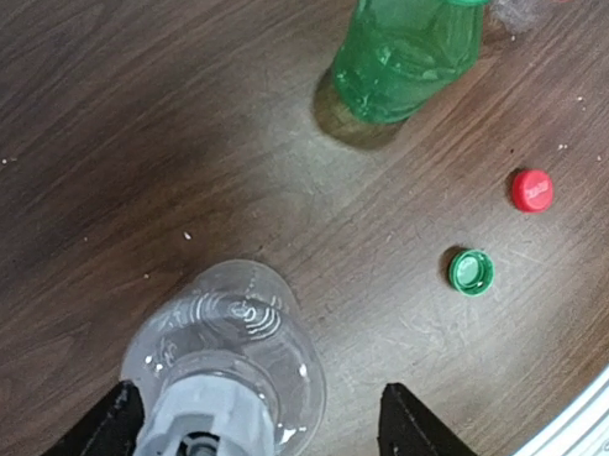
(1) Would nudging the white cap @ (209, 425) leftward in the camera's view give it more room from the red cap @ (533, 187)?
a) yes b) no
Solution: a)
(2) In a camera frame with z pointing forward, is the z-offset from the green bottle @ (414, 35) to the white cap @ (209, 425) positive or negative?
a) positive b) negative
Solution: b)
(3) If the camera fired its flash, would the red cap @ (533, 187) catch more of that light than the white cap @ (209, 425)?
a) no b) yes
Solution: a)
(4) If y increases upward from the bottom of the image, is the y of the green bottle @ (414, 35) minus the y of the white cap @ (209, 425) positive or negative?
a) positive b) negative
Solution: a)
(5) A tight bounding box around the white cap @ (209, 425) must grow to also include the red cap @ (533, 187). Which side edge has to be pushed outward, the right or left one?
a) left b) right
Solution: b)
(6) Suppose a leash fixed at the camera lets a toy go as far as the green bottle @ (414, 35) at most. Could the toy get to the red cap @ (533, 187)?
a) no b) yes
Solution: a)
